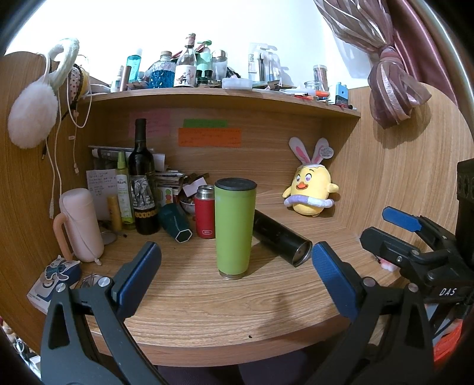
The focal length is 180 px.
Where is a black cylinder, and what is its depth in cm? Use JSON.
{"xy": [280, 236], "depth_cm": 37.5}
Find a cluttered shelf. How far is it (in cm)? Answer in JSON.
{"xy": [225, 94], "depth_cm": 35.1}
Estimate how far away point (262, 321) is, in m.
0.226
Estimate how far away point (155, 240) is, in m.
0.418
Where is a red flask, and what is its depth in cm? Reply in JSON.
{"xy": [205, 211], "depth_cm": 42.4}
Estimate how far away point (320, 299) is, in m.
0.260
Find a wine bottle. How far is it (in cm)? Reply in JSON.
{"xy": [142, 184], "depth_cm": 39.6}
